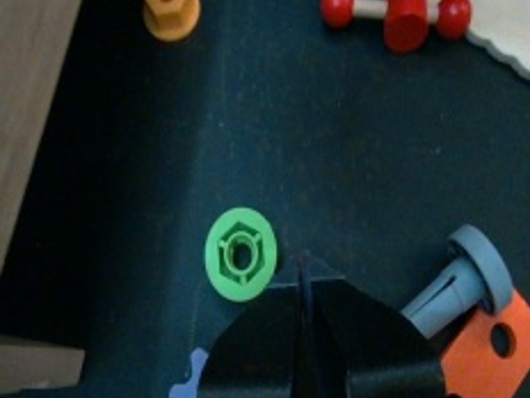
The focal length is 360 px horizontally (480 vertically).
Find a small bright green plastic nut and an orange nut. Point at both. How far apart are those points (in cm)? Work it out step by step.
Small bright green plastic nut: pixel (241, 248), depth ≈ 18.4 cm
Orange nut: pixel (179, 14), depth ≈ 20.7 cm
Offset across the image ≈ 10.8 cm
Depth offset = 20.7 − 18.4 = 2.3 cm
Distance = √(offset across the image² + depth offset²) = √(10.8² + 2.3²) = 11.0 cm
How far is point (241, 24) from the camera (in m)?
0.218
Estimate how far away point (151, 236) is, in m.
0.186
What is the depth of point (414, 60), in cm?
21.3
